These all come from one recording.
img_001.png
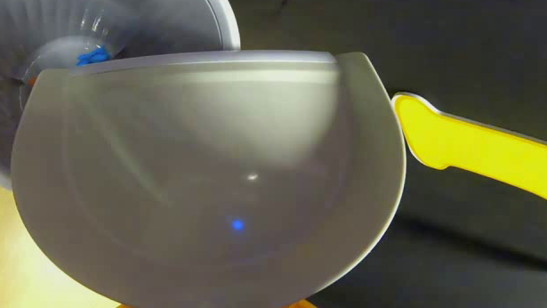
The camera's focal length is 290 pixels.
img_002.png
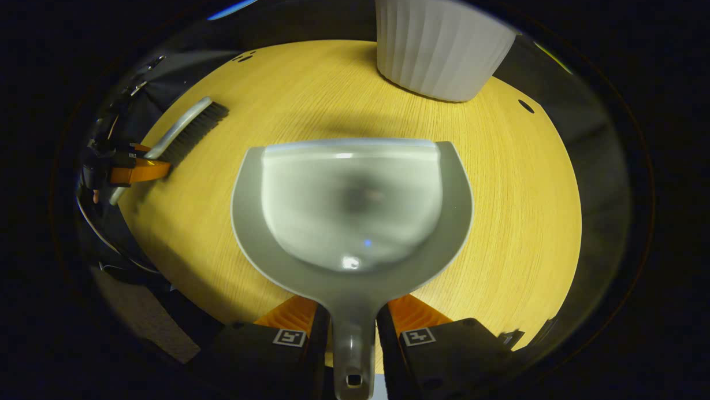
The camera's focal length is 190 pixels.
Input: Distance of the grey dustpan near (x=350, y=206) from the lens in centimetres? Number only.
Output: 15.9
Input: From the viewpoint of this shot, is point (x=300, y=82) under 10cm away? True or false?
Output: false
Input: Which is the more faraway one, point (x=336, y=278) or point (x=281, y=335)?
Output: point (x=336, y=278)
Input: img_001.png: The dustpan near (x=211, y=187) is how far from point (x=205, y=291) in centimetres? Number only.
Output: 6.6
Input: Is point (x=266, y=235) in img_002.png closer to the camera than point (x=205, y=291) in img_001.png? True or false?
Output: false
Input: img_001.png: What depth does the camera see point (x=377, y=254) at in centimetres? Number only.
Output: 56.1
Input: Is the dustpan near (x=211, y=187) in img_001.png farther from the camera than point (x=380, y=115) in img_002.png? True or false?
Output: false
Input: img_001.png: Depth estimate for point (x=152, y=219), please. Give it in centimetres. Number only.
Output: 14.0
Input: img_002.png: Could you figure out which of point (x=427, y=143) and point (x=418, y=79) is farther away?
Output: point (x=418, y=79)
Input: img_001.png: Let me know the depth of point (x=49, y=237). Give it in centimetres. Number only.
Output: 9.2
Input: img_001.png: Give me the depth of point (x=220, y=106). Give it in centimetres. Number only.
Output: 15.6
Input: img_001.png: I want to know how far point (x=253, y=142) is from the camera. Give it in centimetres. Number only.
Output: 16.1
